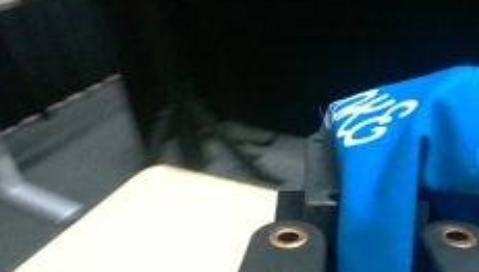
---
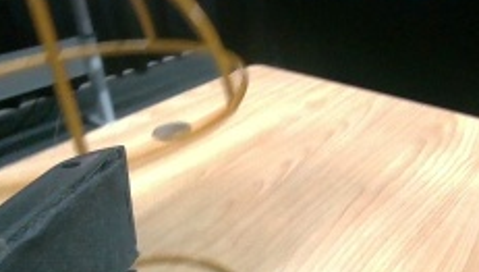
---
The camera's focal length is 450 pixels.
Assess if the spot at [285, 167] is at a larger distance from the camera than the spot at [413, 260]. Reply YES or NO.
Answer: YES
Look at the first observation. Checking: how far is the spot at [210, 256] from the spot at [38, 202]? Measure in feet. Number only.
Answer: 4.5
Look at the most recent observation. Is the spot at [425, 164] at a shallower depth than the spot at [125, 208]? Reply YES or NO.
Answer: NO
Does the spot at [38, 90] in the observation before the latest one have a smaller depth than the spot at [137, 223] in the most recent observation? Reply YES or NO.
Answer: NO
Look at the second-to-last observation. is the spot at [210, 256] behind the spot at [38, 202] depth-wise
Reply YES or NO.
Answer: NO
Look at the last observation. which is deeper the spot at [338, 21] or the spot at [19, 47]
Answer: spot at [19, 47]
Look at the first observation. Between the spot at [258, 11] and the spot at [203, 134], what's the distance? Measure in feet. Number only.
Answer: 1.6
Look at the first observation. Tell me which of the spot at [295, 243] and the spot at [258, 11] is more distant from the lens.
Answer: spot at [258, 11]
